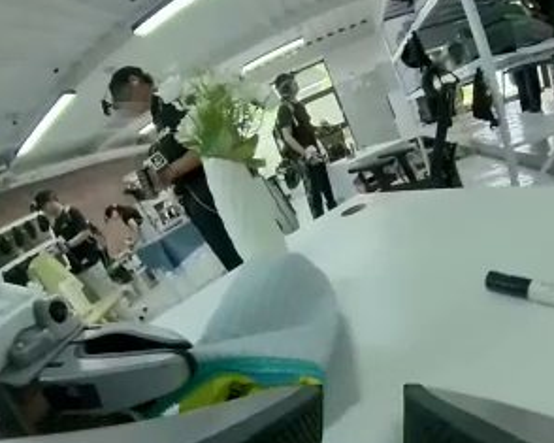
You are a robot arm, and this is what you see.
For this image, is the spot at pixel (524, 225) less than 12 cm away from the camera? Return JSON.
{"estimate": false}
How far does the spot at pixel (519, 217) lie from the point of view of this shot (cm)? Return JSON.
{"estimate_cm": 25.8}
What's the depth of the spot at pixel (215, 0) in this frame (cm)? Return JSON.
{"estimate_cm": 290.3}
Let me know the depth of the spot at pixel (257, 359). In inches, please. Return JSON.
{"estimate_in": 6.8}
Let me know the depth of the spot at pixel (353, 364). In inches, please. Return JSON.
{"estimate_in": 8.0}
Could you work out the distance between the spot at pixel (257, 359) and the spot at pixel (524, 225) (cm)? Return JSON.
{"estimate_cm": 30.6}
